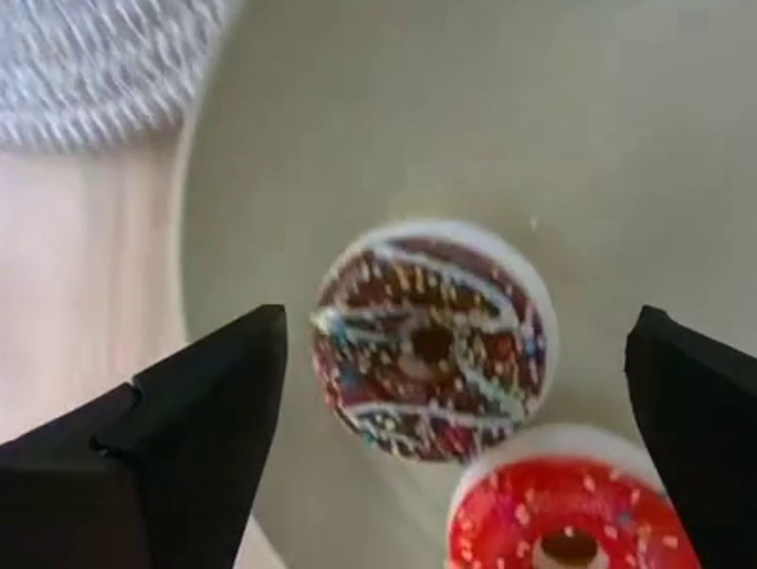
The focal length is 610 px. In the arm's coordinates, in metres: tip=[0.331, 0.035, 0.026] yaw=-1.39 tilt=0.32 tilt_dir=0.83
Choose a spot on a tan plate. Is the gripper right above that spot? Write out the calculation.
Tan plate: at (746, 114)
Spot straight below the gripper: (471, 332)
Error right in the image ≈ 0.051 m
Error up in the image ≈ 0.041 m
Image right, in the arm's axes = (cos(yaw), sin(yaw)) = (cos(-1.39), sin(-1.39)) = (0.180, -0.984)
Image up, in the arm's axes = (-sin(yaw), cos(yaw)) = (0.984, 0.180)
Move = error right × image right + error up × image up = 0.051 × (0.180, -0.984) + 0.041 × (0.984, 0.180) = (0.050, -0.043) m
Target = tip + move = (0.331, 0.035) + (0.050, -0.043) = (0.381, -0.008) m
Length of the move = √(0.050² + (-0.043)²) = 0.066 m
Lined up (within 0.02 m)? 0.066 ≥ 0.02, so no
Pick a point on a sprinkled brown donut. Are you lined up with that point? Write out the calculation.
Sprinkled brown donut: at (429, 343)
Spot straight below the gripper: (471, 332)
Error right in the image ≈ -0.009 m
Error up in the image ≈ -0.002 m
Image right, in the arm's axes = (cos(yaw), sin(yaw)) = (cos(-1.39), sin(-1.39)) = (0.180, -0.984)
Image up, in the arm's axes = (-sin(yaw), cos(yaw)) = (0.984, 0.180)
Move = error right × image right + error up × image up = -0.009 × (0.180, -0.984) + (-0.002) × (0.984, 0.180) = (-0.004, 0.008) m
Target = tip + move = (0.331, 0.035) + (-0.004, 0.008) = (0.327, 0.043) m
Length of the move = √((-0.004)² + 0.008²) = 0.009 m
Lined up (within 0.02 m)? 0.009 < 0.02, so yes
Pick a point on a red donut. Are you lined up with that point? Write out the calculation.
Red donut: at (569, 522)
Spot straight below the gripper: (471, 332)
Error right in the image ≈ 0.018 m
Error up in the image ≈ -0.039 m
Image right, in the arm's axes = (cos(yaw), sin(yaw)) = (cos(-1.39), sin(-1.39)) = (0.180, -0.984)
Image up, in the arm's axes = (-sin(yaw), cos(yaw)) = (0.984, 0.180)
Move = error right × image right + error up × image up = 0.018 × (0.180, -0.984) + (-0.039) × (0.984, 0.180) = (-0.035, -0.025) m
Target = tip + move = (0.331, 0.035) + (-0.035, -0.025) = (0.296, 0.010) m
Length of the move = √((-0.035)² + (-0.025)²) = 0.043 m
Lined up (within 0.02 m)? 0.043 ≥ 0.02, so no
